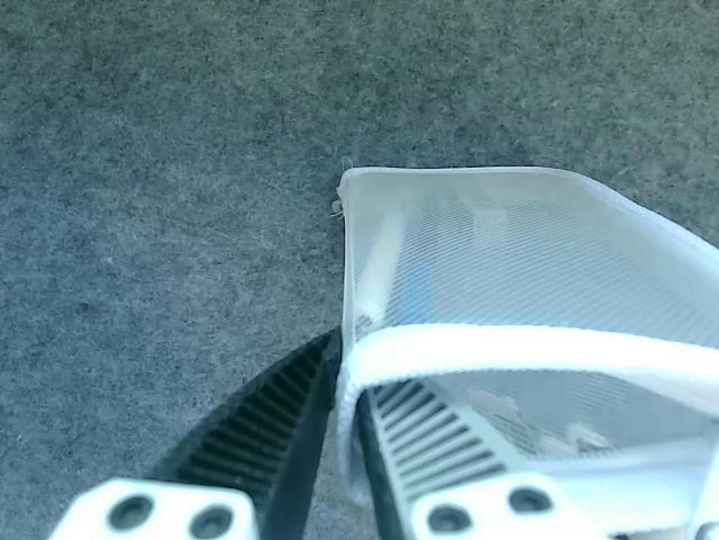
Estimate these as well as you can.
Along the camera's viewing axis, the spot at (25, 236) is eleven inches out.
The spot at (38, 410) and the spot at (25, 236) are four inches apart.
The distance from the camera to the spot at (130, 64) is eleven inches.
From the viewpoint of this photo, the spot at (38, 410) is eleven inches away.
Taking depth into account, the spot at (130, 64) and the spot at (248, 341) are seven inches apart.
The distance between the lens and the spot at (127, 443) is eleven inches.
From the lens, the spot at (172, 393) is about eleven inches away.
